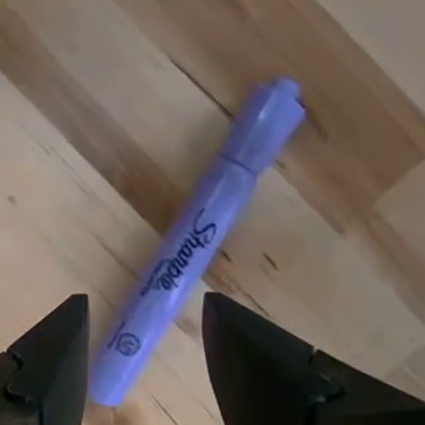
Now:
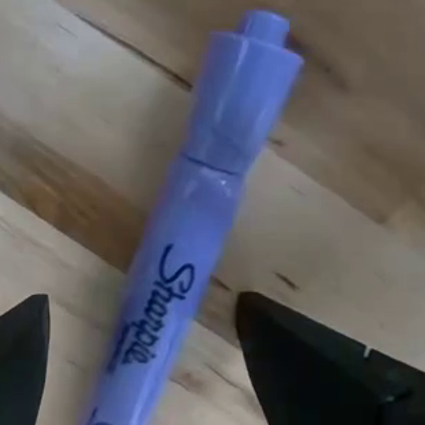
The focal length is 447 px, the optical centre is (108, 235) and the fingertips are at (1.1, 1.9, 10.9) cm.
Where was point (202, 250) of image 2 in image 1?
[223, 217]
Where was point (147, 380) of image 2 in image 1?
[167, 303]
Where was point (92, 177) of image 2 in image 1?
[154, 164]
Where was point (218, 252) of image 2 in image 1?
[233, 223]
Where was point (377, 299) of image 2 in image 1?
[329, 286]
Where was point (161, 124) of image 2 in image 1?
[208, 137]
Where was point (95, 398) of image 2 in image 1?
[126, 313]
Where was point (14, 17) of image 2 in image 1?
[128, 51]
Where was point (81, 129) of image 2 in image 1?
[155, 131]
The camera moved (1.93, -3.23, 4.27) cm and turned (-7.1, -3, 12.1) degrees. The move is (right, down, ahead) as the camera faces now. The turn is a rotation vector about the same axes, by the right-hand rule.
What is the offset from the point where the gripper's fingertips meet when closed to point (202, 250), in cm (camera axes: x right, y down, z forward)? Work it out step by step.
Match in image 1: (223, 217)
Lens distortion: small
Without the rotation = (223, 217) rotated by (7.1, 3, -12.1) degrees = (238, 134)
Disparity in y = 134 - 250 = -116 px
Pixels from centre = 134 - 235 = -101 px
Depth = (focal length * move down - pixels from centre * move ahead) / disparity = (447 * (-3.23) - (-101) * 4.27) / (-116) = (-1443.81 - (-431.27)) / (-116) = -1012.54 / (-116) = 8.7 cm
Right of the camera = (x - centre x) * depth / focal length = (202 - 108) * 8.7 / 447 = 1.8 cm
Down from the camera = (y - centre y) * depth / focal length = (250 - 235) * 8.7 / 447 = 0.3 cm
Offset = (right, down, depth) - fingertips = (1.8, 0.3, 8.7) - (1.1, 1.9, 10.9) = (0.7, -1.6, -2.2) cm
Between the fingers? no
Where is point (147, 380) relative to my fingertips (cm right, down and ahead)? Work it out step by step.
Match in image 1: (167, 303)
Lens distortion: small
Without the rotation = (167, 303) rotated by (7.1, 3, -12.1) degrees = (197, 232)
Disparity in y = 232 - 380 = -148 px
Pixels from centre = 232 - 235 = -3 px
Depth = (focal length * move down - pixels from centre * move ahead) / disparity = (447 * (-3.23) - (-3) * 4.27) / (-148) = (-1443.81 - (-12.81)) / (-148) = -1431 / (-148) = 9.7 cm
Right of the camera = (x - centre x) * depth / focal length = (147 - 108) * 9.7 / 447 = 0.8 cm
Down from the camera = (y - centre y) * depth / focal length = (380 - 235) * 9.7 / 447 = 3.1 cm
Offset = (right, down, depth) - fingertips = (0.8, 3.1, 9.7) - (1.1, 1.9, 10.9) = (-0.3, 1.2, -1.2) cm
Between the fingers? yes
